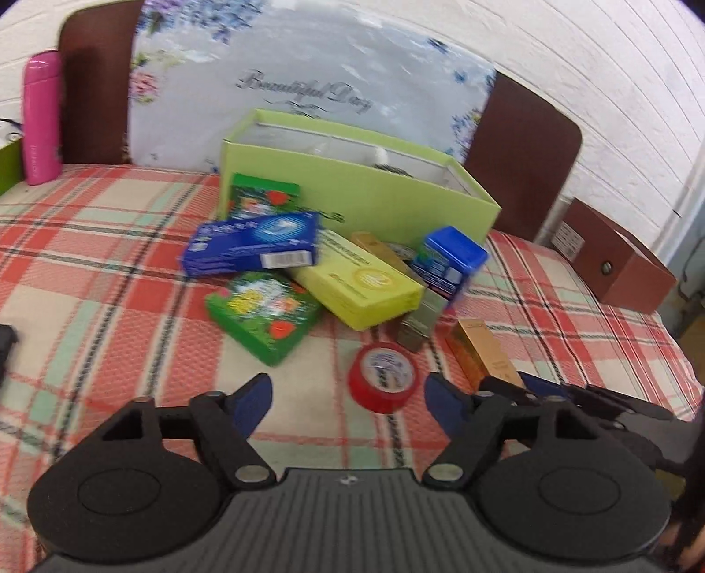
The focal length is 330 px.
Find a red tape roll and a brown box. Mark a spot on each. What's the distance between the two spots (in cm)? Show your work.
Red tape roll: pixel (383, 377), depth ≈ 20.4 cm
Brown box: pixel (480, 357), depth ≈ 22.6 cm
Difference across the image ≈ 7.6 cm
Depth difference = 22.6 - 20.4 = 2.2 cm
Total distance = √(difference across the image² + depth difference²) = √(7.6² + 2.2²) = 7.9 cm
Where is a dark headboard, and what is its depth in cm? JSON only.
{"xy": [525, 148], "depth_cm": 41.8}
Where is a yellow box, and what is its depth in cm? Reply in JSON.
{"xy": [356, 285], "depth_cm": 22.7}
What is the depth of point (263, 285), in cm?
23.4
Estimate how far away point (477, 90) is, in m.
0.360
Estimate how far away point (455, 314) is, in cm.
30.4
